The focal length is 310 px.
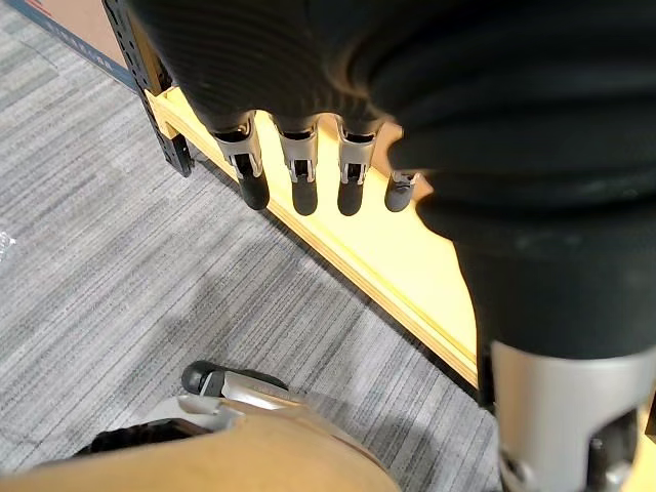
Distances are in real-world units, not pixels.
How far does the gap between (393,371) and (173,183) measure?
586mm

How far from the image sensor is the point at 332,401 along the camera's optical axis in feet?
1.884

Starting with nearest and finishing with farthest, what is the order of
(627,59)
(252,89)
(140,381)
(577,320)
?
(627,59) < (577,320) < (252,89) < (140,381)

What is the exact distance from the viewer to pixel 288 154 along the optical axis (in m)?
0.157

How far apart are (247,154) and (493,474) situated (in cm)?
74.3

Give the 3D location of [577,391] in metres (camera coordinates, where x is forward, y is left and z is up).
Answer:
(0.070, -0.054, -0.030)

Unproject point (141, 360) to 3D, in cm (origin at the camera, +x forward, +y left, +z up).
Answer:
(54.2, 33.7, -18.3)

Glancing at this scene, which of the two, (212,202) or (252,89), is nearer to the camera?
(252,89)

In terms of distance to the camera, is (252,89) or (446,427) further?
(446,427)

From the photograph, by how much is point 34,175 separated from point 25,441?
1.550 ft

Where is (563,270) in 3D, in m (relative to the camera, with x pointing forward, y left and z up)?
(0.060, -0.044, -0.003)

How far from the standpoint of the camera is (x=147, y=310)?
565 mm

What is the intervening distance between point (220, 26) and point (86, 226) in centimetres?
69.0

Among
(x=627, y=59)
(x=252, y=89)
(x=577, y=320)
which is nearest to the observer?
(x=627, y=59)

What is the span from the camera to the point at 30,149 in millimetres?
614

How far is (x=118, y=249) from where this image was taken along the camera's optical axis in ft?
1.928

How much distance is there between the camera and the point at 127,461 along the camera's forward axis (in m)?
0.136

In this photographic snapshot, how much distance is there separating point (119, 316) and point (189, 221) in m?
0.210

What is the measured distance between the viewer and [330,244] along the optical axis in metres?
0.485

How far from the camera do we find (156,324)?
1.841 ft

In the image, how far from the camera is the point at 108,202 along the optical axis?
2.012ft

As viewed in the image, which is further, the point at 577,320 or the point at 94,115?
the point at 94,115

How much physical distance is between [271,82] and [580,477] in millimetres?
130
